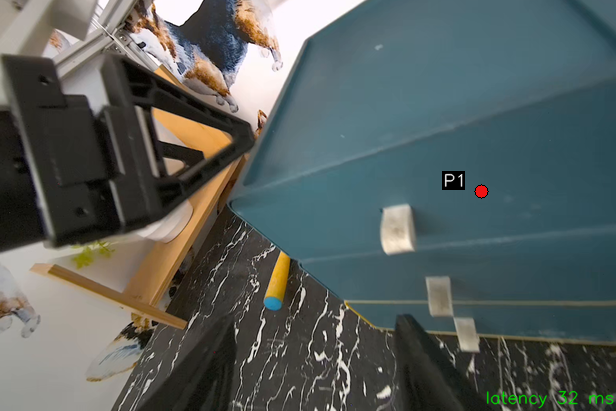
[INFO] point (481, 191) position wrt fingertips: right: 2.8 inches, up: 1.3 inches, forward: 1.5 inches
